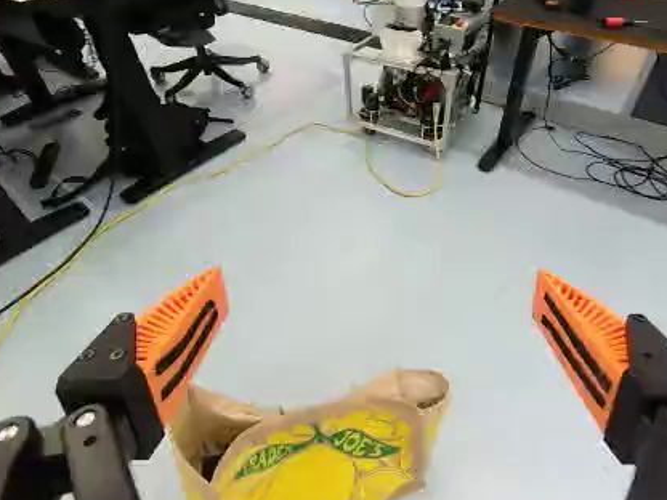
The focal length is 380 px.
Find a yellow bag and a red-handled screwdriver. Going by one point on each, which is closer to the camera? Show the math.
Yellow bag: at (303, 471), depth ≈ 70.4 cm
Red-handled screwdriver: at (613, 23), depth ≈ 114.5 cm
Comparison: 70.4 < 114.5
Closer: yellow bag
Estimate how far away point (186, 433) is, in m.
0.610
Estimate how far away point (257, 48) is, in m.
2.740
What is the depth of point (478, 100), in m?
1.899
